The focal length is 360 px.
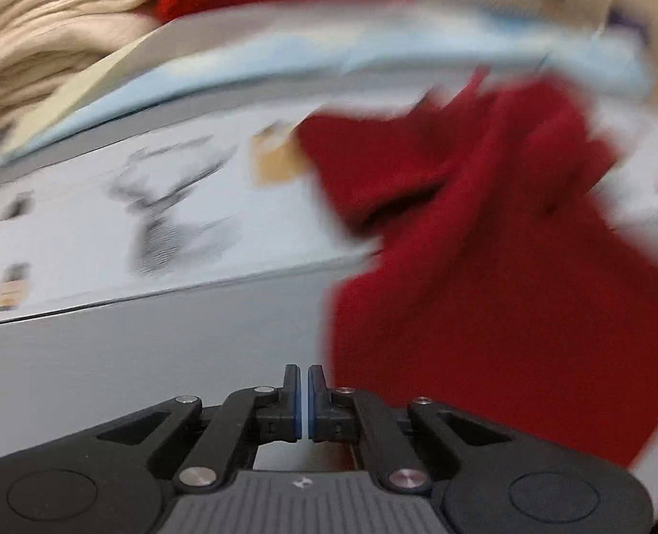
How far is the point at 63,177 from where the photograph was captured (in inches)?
17.38

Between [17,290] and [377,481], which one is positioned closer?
[377,481]

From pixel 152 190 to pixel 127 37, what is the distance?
0.450 meters

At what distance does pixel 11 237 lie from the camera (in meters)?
0.375

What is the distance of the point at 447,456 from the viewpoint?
69mm

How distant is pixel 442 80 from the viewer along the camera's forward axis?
0.561m

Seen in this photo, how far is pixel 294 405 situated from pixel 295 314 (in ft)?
0.669

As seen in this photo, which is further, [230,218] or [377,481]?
[230,218]

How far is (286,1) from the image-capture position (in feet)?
1.996

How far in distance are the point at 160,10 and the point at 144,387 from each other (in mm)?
740

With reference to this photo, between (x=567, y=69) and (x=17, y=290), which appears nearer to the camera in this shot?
(x=17, y=290)

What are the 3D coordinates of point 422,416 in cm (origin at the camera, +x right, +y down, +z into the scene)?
(2.6, 4.0, 8.9)

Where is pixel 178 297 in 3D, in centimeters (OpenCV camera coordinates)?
(-14.1, 2.8, 31.7)

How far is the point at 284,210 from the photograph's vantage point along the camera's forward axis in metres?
0.376

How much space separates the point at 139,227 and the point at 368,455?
385 mm

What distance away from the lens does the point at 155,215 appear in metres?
0.379

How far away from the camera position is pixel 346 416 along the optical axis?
0.098 metres

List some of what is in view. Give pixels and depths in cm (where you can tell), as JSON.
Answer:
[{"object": "dark red knitted garment", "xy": [497, 253]}, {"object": "white printed sheet", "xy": [121, 225], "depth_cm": 37.3}]
